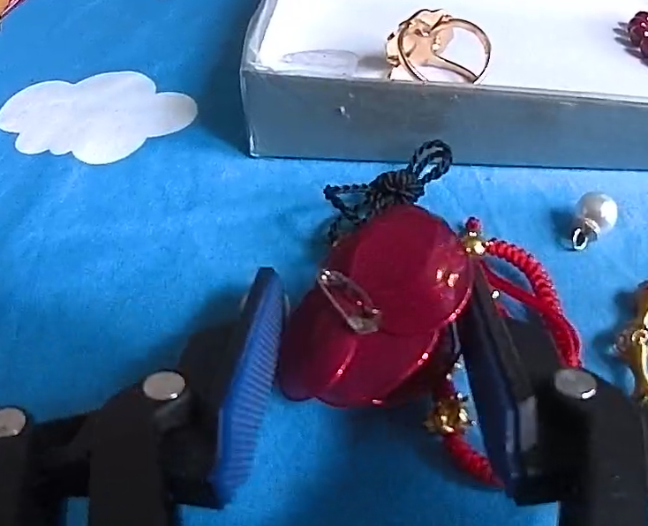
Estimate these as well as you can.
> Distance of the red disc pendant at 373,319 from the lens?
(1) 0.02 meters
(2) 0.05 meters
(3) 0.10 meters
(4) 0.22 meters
3
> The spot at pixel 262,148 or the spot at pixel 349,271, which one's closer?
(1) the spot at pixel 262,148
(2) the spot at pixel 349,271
2
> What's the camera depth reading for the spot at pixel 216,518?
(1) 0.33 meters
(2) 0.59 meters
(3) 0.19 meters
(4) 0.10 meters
4
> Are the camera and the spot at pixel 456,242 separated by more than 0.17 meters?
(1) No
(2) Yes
1
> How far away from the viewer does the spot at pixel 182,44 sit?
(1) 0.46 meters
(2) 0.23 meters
2
